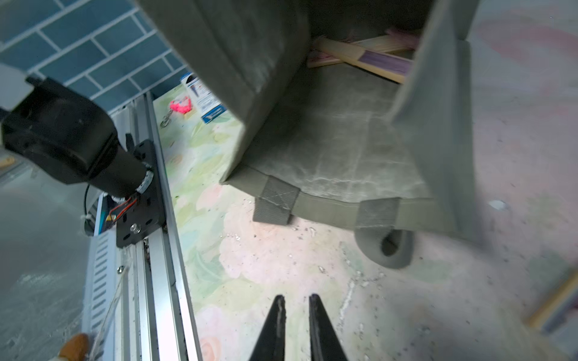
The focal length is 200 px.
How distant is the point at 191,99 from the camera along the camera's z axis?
1.343 feet

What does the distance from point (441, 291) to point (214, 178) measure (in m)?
0.290

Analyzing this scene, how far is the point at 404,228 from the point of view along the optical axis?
0.171 m

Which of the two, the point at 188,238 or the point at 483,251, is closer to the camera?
the point at 483,251

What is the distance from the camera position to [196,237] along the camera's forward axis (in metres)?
0.264

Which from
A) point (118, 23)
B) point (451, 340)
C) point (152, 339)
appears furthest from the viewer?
point (118, 23)

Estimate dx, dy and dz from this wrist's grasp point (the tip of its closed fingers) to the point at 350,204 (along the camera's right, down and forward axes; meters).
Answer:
(0.062, -0.032, 0.118)

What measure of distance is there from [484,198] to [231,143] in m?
0.321

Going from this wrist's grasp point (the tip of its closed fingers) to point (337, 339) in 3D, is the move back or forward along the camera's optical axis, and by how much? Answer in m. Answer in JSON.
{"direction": "back", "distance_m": 0.028}

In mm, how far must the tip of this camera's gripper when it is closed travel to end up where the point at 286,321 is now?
114

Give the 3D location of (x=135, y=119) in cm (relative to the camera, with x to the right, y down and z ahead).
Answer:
(-35.2, -14.0, 45.9)

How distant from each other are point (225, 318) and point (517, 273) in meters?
0.256

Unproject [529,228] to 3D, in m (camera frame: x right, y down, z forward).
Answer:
(0.201, 0.033, 0.169)

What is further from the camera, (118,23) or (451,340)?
(118,23)

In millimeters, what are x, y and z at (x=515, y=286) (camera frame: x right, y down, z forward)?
(172, 72, 155)

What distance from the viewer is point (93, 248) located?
305mm

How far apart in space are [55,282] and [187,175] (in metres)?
0.232

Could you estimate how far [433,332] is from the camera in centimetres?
15.5

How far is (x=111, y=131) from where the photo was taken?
0.905 feet

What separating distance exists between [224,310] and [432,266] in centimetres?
20.2

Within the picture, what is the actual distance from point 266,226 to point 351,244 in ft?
0.317

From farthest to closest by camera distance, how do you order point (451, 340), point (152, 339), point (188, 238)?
point (188, 238), point (152, 339), point (451, 340)

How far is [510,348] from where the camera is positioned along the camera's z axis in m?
0.140

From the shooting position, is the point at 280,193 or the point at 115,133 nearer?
the point at 280,193

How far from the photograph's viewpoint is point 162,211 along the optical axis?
0.296 m

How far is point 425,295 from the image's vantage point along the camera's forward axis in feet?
0.551

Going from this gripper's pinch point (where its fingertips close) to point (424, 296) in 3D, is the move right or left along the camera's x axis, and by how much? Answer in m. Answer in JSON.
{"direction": "right", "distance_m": 0.110}
